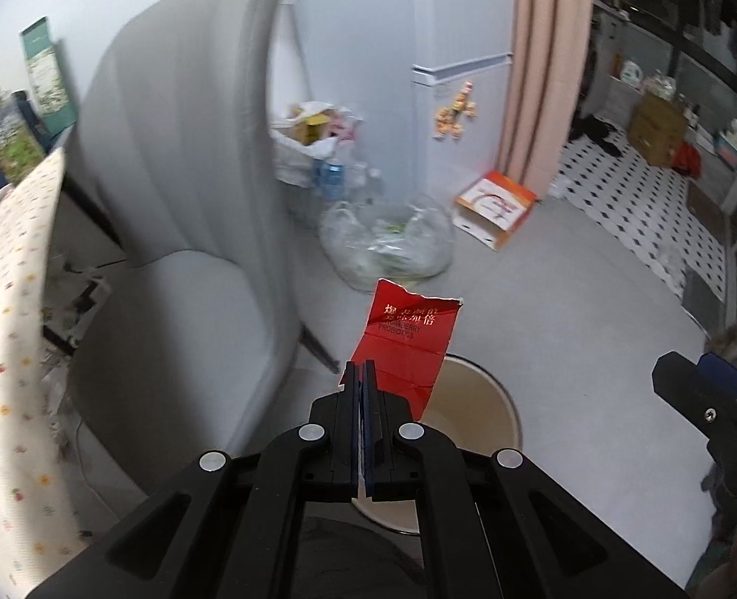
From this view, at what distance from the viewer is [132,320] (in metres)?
0.453

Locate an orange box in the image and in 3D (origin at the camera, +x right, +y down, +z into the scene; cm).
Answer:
(496, 208), at (44.0, -30.7, 99.0)

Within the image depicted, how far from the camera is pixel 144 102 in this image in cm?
32.4

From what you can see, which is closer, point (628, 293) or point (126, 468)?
point (126, 468)

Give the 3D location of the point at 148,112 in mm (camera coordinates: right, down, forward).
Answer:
(-337, -286, 336)

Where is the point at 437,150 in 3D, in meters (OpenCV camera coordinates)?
(0.193, -0.410, 0.793)

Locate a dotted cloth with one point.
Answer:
[2, 321]

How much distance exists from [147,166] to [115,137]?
0.288ft

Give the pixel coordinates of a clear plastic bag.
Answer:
[388,244]

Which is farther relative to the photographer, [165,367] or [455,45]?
[455,45]

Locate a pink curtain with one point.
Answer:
(547, 64)

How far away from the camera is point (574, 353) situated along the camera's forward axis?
0.819m

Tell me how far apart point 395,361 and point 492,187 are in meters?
1.085

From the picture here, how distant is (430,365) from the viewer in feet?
0.518

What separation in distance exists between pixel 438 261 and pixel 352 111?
0.544 m

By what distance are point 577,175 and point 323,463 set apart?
5.681 feet

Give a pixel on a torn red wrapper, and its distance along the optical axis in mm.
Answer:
(411, 337), 167 mm

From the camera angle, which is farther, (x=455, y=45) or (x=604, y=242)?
(x=604, y=242)

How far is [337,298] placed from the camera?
973mm

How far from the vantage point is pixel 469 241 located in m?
1.054

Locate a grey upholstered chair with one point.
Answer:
(177, 218)

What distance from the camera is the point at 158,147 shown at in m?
0.375

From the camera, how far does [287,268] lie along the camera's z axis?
1.143ft
